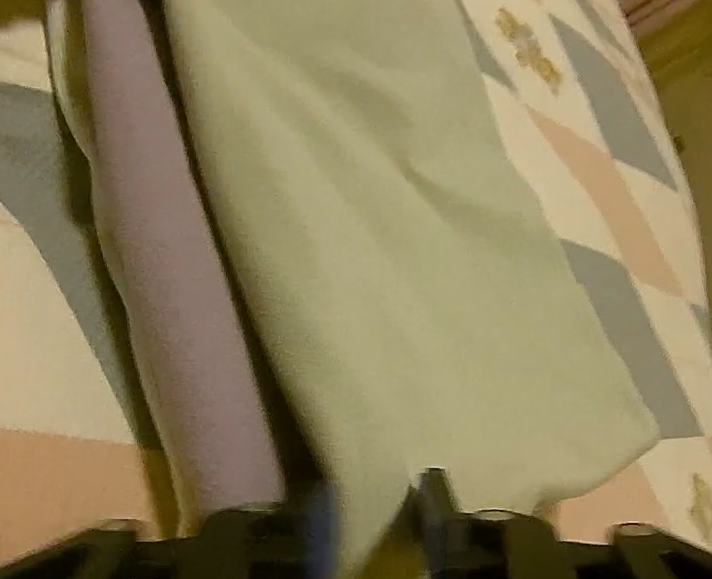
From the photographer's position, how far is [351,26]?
21.6 cm

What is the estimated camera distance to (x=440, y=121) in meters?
0.225

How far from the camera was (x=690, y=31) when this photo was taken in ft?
5.664

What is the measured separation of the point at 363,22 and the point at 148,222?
0.384 ft

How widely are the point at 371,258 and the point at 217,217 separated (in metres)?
0.044

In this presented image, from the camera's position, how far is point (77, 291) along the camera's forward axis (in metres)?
0.168

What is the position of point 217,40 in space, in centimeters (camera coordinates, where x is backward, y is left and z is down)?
(-17.5, 4.0, -7.1)

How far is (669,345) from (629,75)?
1.316ft

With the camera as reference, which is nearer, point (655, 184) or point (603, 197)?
point (603, 197)

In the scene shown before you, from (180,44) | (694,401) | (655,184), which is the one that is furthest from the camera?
(655,184)

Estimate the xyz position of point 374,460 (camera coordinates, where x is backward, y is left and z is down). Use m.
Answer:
(-0.146, -0.004, 0.039)

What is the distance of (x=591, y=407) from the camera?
0.668 feet

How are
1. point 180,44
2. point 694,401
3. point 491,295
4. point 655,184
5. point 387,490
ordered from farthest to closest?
point 655,184 → point 694,401 → point 491,295 → point 180,44 → point 387,490

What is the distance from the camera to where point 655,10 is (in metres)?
1.673

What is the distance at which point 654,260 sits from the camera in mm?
497

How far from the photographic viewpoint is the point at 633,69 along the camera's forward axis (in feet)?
2.522

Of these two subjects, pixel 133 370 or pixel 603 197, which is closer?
pixel 133 370

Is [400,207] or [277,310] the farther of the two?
[400,207]

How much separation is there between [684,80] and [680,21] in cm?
27.0

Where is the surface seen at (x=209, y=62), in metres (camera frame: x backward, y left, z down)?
(-0.168, 0.040, -0.062)

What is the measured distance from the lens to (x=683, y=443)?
15.69 inches

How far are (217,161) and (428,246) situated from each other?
0.236ft

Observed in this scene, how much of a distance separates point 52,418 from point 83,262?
4.7 centimetres
